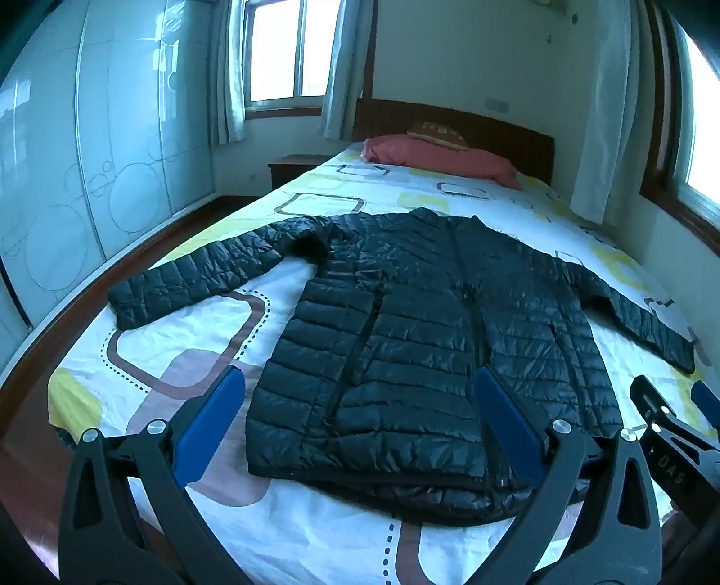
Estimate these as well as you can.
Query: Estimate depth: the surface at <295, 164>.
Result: 164.7 cm
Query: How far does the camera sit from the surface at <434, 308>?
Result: 38.7 cm
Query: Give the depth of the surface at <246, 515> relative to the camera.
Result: 16.9 cm
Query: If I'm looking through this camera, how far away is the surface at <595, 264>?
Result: 60.8 cm
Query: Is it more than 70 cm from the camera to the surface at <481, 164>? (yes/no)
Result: yes
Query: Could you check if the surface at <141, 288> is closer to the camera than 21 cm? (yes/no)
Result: no
